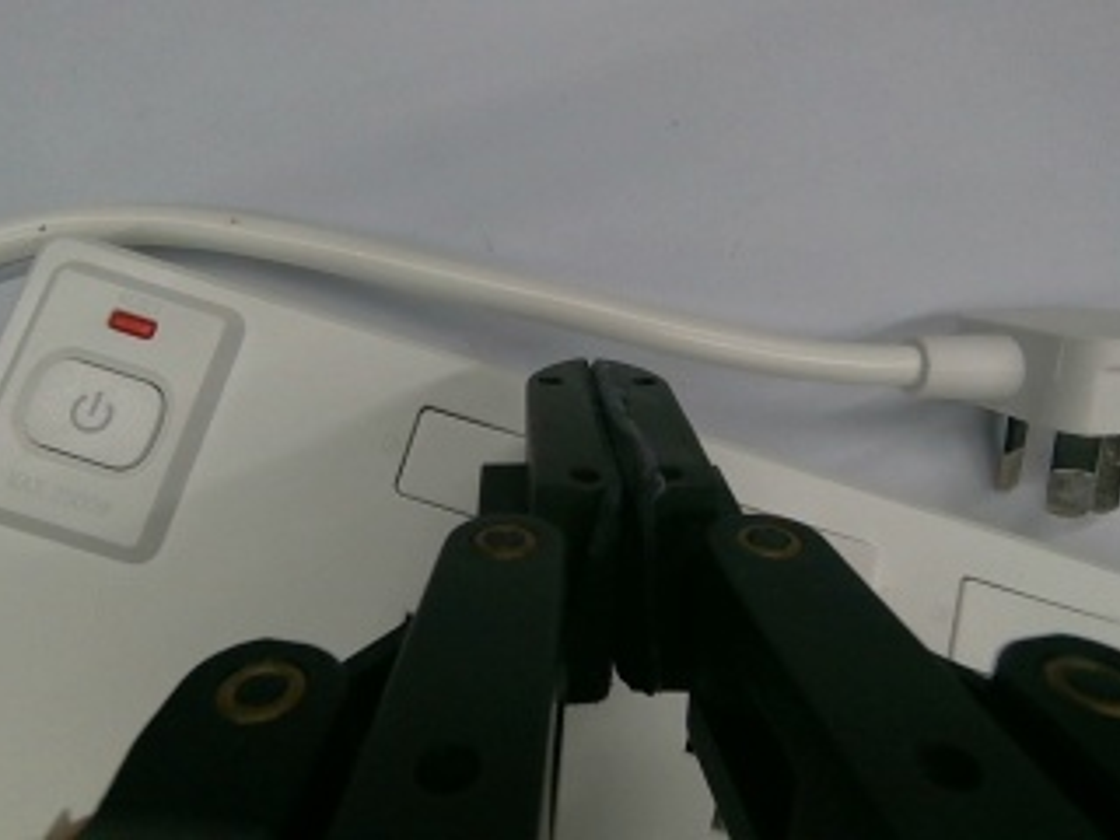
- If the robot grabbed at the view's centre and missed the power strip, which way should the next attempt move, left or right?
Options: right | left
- left
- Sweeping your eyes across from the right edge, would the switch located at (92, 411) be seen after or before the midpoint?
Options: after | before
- after
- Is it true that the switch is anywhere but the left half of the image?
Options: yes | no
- no
